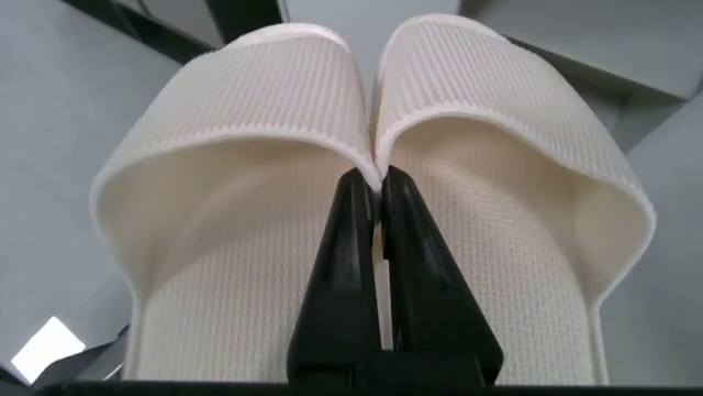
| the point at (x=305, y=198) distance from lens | 17.6cm |
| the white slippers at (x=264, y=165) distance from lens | 18.0cm |
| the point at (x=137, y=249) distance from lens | 15.5cm |
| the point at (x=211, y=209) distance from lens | 17.9cm |
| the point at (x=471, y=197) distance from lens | 16.7cm |
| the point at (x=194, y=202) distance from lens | 17.7cm |
